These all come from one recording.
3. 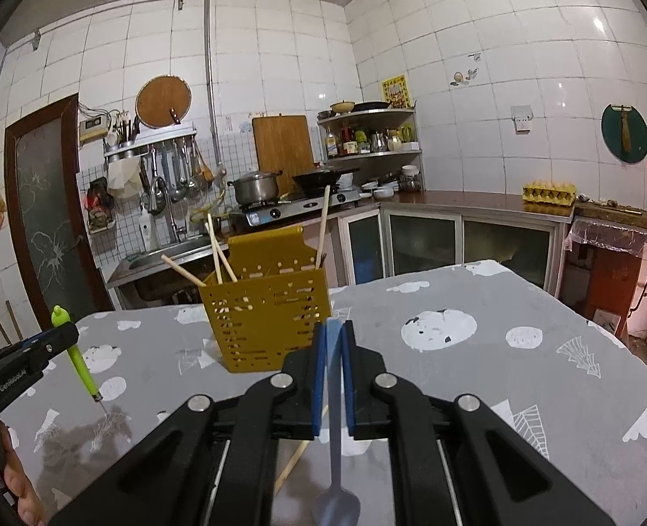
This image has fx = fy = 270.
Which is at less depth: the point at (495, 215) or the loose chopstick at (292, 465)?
The loose chopstick at (292, 465).

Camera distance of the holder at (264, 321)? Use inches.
12.1 in.

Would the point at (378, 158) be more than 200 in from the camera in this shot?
No.

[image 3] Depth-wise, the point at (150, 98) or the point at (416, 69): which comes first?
The point at (150, 98).

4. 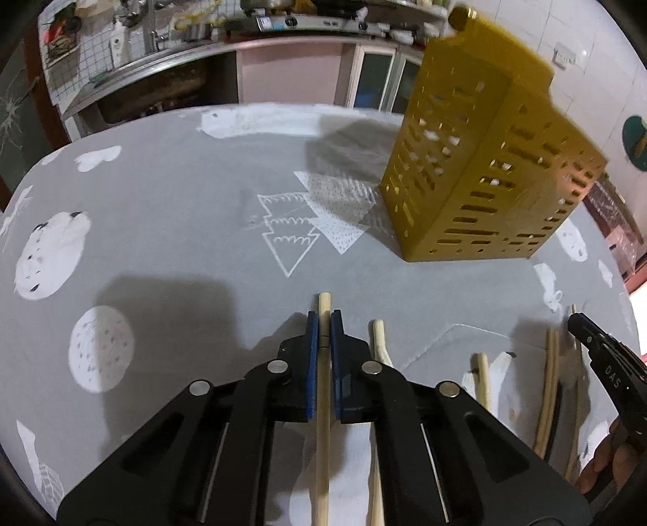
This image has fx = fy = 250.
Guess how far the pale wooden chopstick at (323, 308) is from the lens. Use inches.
5.1 in.

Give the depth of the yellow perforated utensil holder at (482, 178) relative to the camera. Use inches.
4.0 in.

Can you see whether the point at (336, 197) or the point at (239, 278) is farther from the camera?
The point at (336, 197).

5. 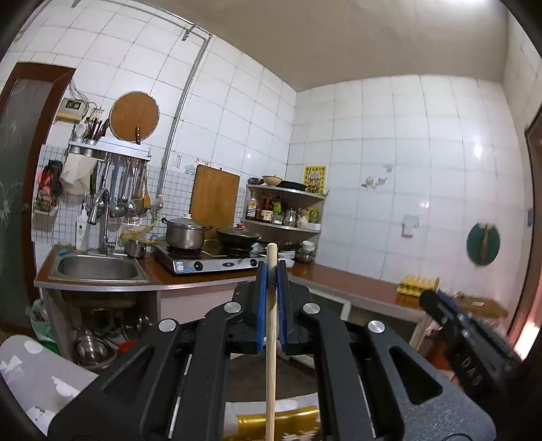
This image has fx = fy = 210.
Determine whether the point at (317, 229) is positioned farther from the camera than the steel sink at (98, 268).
Yes.

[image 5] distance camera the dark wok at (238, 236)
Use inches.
54.1 in.

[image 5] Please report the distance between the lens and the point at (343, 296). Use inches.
46.0 in.

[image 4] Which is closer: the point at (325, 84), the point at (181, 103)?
The point at (181, 103).

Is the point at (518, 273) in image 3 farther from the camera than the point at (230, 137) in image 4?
Yes.

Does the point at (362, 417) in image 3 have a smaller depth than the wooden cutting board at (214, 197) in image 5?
Yes.

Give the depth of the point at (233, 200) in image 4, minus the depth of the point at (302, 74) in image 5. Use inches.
-69.8 in.

